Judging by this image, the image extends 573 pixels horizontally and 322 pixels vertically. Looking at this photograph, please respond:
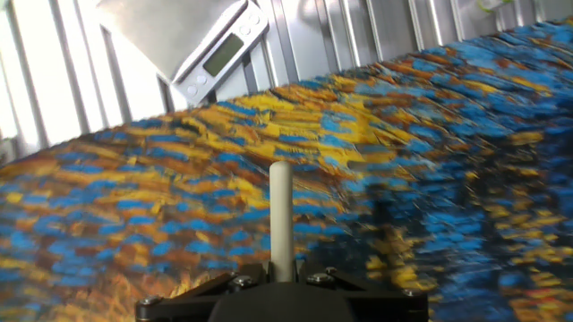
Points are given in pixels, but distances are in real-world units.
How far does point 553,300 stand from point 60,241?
463mm

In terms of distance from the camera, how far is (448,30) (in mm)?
374

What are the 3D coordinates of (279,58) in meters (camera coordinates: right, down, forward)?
(-0.009, -0.090, 0.370)

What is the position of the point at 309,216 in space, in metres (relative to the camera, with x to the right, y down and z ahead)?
(0.019, 0.056, 0.375)

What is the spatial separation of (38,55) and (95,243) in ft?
0.574

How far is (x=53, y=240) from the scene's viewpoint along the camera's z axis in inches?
14.40

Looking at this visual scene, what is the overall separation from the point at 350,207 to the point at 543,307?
0.685 ft

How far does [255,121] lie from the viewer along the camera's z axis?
369mm

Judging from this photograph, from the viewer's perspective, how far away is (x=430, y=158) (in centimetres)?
37.6

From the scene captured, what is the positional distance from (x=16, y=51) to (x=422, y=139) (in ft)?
1.226

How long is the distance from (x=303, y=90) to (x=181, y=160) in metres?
0.129

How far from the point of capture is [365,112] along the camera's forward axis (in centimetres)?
37.2

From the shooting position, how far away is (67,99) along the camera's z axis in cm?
36.3

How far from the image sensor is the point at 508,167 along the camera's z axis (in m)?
0.379

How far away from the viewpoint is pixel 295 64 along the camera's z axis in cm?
37.0

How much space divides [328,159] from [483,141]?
0.478 ft

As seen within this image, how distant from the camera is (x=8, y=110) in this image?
361mm

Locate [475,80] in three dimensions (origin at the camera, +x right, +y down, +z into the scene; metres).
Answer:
(0.172, -0.070, 0.375)
